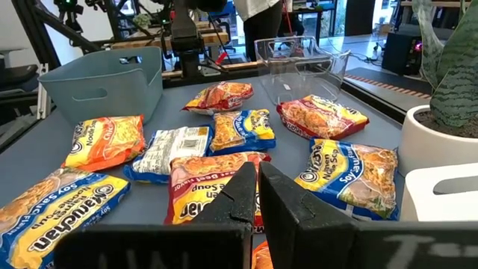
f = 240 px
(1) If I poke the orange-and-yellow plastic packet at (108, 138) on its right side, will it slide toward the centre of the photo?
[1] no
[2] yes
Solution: [1] no
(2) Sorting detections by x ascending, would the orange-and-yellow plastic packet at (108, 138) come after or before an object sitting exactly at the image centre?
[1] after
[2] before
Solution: [2] before
